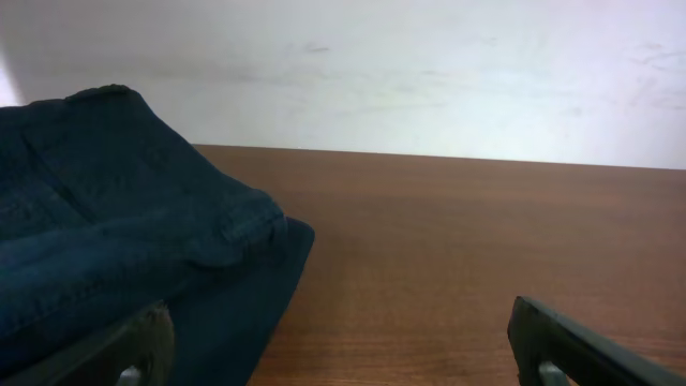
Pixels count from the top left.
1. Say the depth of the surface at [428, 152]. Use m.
about 0.633 metres
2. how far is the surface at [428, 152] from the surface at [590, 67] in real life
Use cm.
about 29.0 centimetres
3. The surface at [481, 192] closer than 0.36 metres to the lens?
no
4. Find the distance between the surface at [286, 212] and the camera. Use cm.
about 45.0 centimetres
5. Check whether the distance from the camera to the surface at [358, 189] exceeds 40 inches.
no
